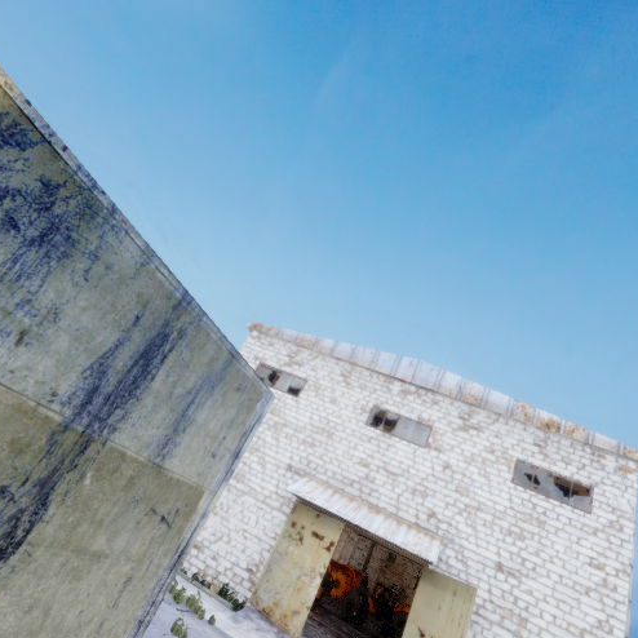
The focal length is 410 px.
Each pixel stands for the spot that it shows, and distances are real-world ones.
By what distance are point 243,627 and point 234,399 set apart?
15.3m

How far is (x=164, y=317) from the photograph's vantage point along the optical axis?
2.02m

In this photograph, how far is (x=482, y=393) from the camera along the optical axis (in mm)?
18308

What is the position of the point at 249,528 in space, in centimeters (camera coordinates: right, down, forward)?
(-282, 875, 1757)

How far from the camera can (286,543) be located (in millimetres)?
16794

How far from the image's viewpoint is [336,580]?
109ft

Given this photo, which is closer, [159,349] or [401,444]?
[159,349]

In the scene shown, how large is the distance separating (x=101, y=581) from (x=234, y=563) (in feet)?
56.9

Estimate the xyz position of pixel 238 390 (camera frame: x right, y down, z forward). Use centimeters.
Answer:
(-50, 45, 266)

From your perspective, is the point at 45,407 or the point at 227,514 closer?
the point at 45,407

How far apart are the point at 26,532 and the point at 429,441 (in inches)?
706

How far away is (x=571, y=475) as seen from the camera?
16076 millimetres

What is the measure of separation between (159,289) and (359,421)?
710 inches

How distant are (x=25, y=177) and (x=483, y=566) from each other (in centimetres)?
1818

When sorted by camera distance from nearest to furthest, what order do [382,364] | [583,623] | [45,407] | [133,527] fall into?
[45,407] < [133,527] < [583,623] < [382,364]

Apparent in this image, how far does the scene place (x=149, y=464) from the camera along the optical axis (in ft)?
7.06

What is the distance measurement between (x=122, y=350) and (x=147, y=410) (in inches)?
14.5

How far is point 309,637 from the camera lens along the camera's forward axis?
1561 centimetres

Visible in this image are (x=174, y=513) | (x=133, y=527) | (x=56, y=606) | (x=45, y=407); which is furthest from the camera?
(x=174, y=513)

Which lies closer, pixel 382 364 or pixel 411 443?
pixel 411 443

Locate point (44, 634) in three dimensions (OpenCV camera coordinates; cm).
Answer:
(-117, 136, 187)

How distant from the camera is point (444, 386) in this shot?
18834mm

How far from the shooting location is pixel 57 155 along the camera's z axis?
1.46 metres
